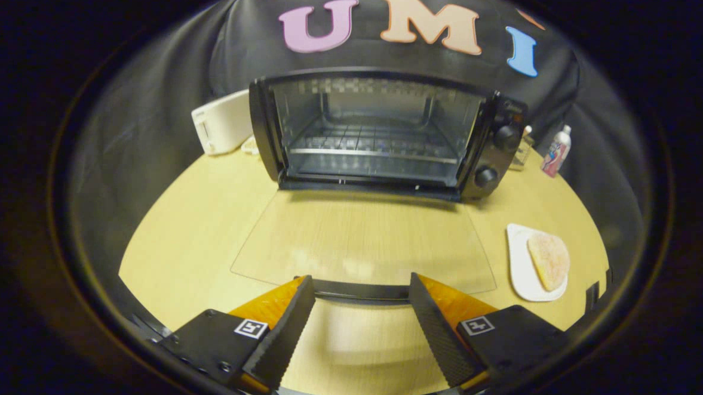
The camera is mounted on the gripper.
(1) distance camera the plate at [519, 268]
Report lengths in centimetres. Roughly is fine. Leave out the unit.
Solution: 17
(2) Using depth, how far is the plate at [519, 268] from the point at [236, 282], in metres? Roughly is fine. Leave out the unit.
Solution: 0.37
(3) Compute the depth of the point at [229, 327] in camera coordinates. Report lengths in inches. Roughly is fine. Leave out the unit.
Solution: 2
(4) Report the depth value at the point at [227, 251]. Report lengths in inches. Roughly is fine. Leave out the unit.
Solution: 8
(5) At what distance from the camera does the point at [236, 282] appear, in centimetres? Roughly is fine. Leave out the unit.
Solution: 18
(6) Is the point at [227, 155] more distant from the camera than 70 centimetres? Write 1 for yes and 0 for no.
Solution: 0
